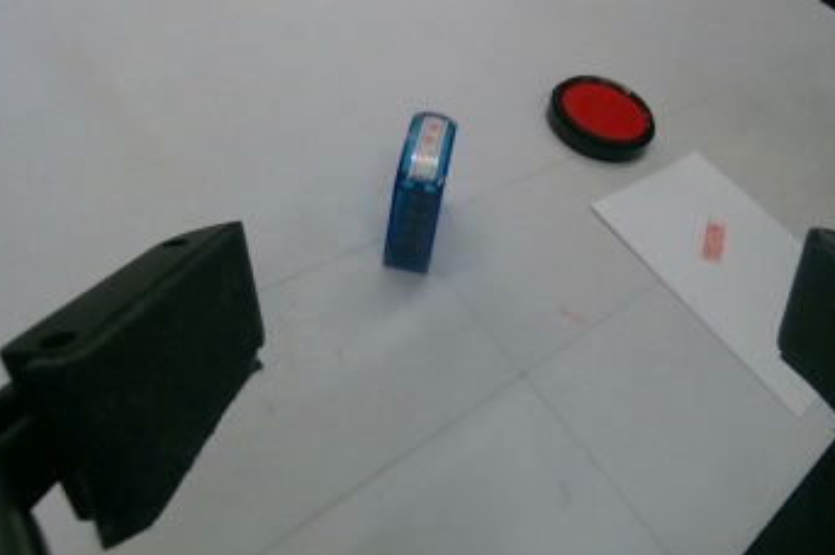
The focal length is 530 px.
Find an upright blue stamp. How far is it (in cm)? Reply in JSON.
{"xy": [419, 191], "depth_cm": 21.2}
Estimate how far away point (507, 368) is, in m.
0.23
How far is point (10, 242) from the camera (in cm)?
21.0
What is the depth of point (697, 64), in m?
0.41
